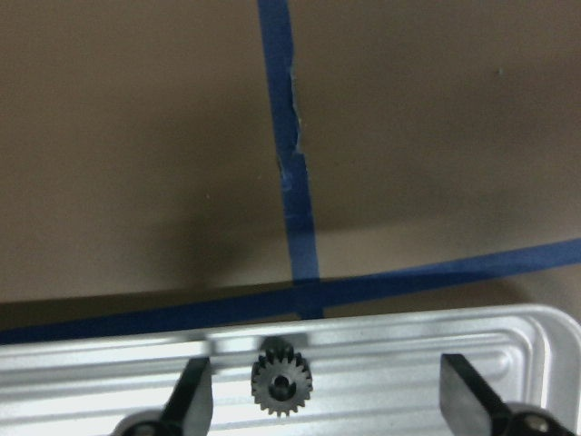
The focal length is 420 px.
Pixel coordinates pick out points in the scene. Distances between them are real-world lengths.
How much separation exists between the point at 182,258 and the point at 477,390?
107 mm

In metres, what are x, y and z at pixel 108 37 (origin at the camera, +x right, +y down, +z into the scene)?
(-0.062, -0.061, 0.143)

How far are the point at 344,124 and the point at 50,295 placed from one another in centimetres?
12.5

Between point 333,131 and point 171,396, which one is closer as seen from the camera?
point 171,396

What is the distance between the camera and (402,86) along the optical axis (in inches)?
6.07

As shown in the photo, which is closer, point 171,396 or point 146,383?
point 171,396

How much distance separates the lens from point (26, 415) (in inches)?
6.30

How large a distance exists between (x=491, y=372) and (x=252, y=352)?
99mm

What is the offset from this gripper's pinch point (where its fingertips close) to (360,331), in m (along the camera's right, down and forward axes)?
(0.015, -0.013, 0.006)

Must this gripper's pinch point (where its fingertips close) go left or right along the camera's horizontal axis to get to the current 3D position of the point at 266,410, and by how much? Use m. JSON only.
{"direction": "left", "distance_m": 0.022}

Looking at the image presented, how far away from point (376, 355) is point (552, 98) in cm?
12.0

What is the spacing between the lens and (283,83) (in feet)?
0.493

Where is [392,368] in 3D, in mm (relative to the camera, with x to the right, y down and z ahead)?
(40, 60, 170)

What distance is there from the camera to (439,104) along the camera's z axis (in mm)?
157

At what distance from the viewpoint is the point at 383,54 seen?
151 millimetres

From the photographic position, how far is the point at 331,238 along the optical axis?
16.2 centimetres

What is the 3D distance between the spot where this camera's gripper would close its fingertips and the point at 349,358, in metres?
0.013

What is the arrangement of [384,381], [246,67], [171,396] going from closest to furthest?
1. [171,396]
2. [246,67]
3. [384,381]

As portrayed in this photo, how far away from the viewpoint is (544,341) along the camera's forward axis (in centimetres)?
17.3

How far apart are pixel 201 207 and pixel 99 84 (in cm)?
5.4

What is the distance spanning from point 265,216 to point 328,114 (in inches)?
1.72

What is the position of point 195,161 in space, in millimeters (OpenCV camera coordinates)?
(-35, -20, 152)

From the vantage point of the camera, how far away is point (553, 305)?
17.4 cm

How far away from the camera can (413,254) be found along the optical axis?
16.5cm

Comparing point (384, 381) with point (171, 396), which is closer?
point (171, 396)

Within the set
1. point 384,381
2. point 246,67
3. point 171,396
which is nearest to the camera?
point 171,396

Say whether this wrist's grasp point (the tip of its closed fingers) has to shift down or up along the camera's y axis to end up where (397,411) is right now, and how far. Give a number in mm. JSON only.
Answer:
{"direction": "down", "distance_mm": 22}
